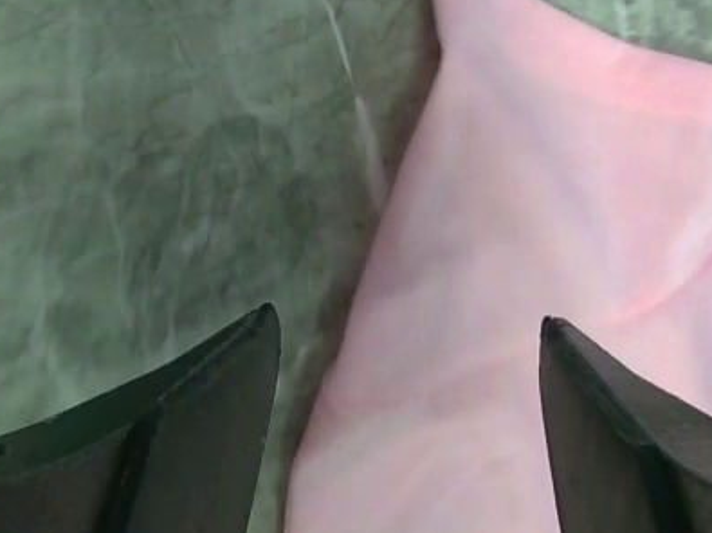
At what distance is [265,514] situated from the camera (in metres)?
0.206

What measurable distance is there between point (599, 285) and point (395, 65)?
110mm

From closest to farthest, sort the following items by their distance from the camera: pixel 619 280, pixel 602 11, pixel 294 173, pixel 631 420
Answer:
1. pixel 631 420
2. pixel 294 173
3. pixel 602 11
4. pixel 619 280

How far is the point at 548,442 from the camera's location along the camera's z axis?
0.137 metres

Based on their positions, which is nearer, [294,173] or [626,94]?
[294,173]

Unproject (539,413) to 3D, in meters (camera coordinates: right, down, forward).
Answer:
(0.065, 0.052, 0.244)

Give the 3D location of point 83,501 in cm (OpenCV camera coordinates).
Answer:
(-2.7, 2.3, 7.4)

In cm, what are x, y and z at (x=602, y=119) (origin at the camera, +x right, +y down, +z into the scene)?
(8.1, -4.8, 22.4)

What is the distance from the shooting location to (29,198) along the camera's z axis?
6.34 inches

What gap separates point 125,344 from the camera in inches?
6.98

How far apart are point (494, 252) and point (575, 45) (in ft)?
0.227

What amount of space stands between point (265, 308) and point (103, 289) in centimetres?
4.0

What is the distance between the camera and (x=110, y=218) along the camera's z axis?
6.65 inches

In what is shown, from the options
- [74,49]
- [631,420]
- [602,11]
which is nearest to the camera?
[631,420]

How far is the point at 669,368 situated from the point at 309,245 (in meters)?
0.164

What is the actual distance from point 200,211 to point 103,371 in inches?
1.76

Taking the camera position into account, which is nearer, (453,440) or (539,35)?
(539,35)

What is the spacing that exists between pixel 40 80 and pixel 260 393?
0.268ft

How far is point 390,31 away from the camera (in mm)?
186

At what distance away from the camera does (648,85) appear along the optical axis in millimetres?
226

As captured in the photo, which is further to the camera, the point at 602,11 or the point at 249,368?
the point at 602,11

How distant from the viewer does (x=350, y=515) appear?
0.219 metres

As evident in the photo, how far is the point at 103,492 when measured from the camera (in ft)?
0.256
